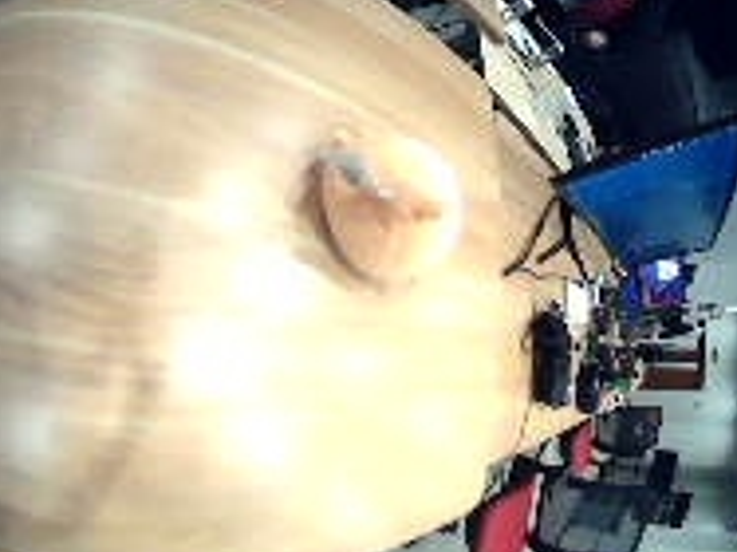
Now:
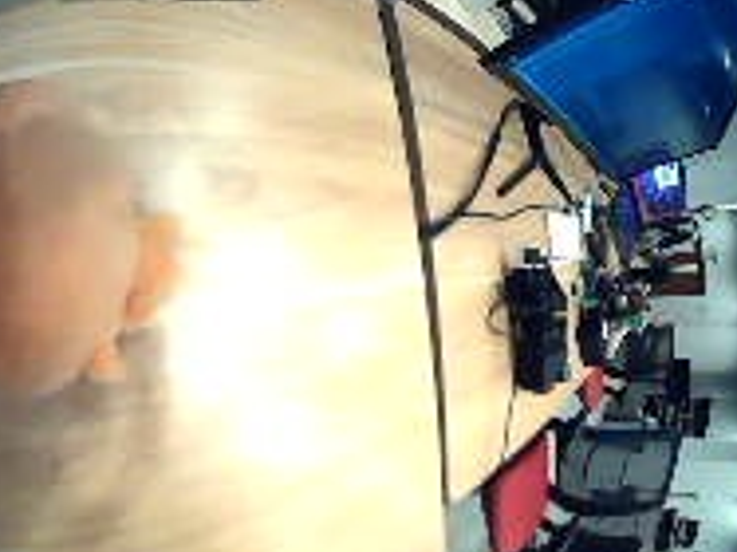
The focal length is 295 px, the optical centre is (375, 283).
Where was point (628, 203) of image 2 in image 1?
[633, 288]
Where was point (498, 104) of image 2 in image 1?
[547, 196]
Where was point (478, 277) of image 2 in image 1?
[516, 312]
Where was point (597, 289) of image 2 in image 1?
[596, 352]
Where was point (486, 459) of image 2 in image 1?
[505, 444]
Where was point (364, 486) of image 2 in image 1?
[459, 404]
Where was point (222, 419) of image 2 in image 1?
[418, 332]
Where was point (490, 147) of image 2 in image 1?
[537, 228]
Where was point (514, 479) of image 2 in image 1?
[499, 512]
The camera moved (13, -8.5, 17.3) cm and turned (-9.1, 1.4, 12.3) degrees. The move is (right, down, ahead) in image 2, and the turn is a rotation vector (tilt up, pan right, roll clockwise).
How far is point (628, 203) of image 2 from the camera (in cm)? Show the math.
Same point in image 1: (633, 288)
Lens distortion: too large to triangulate
Depth: about 81.4 cm
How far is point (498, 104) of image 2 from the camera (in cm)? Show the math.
Same point in image 1: (547, 196)
Lens distortion: too large to triangulate
Depth: about 49.8 cm
